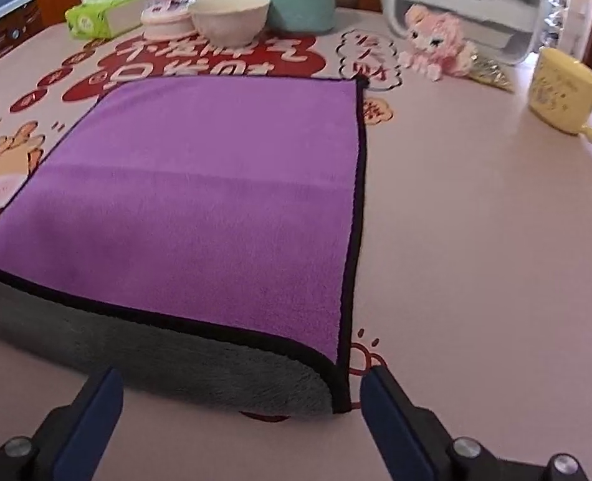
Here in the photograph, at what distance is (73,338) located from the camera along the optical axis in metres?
0.180

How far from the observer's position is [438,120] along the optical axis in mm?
364

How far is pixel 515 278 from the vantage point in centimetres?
23.8

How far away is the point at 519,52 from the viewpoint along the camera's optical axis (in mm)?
492

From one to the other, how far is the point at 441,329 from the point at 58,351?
0.224 m

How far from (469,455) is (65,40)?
824mm

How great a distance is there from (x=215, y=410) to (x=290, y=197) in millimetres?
154

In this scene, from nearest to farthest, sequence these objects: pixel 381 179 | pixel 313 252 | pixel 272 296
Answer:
1. pixel 272 296
2. pixel 313 252
3. pixel 381 179

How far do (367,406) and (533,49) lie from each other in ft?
2.573

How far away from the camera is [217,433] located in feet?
0.549

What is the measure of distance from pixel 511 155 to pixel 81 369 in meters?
0.405

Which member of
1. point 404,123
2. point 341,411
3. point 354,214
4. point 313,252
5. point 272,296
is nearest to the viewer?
point 341,411

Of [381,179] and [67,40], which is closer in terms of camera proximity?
[381,179]

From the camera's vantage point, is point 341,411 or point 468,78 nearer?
point 341,411

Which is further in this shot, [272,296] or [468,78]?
[468,78]

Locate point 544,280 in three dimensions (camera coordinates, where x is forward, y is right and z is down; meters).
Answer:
(0.238, 0.186, 0.025)

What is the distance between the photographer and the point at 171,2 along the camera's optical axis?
1.593 ft

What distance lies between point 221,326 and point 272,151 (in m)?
0.169

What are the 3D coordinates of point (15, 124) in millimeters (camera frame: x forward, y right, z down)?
(364, -340, -154)

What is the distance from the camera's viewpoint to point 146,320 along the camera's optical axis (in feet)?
0.604

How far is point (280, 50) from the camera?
1.533 ft

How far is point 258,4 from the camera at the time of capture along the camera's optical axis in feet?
1.520

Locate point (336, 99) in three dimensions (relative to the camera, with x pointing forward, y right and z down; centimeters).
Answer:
(36.6, 4.3, -14.2)
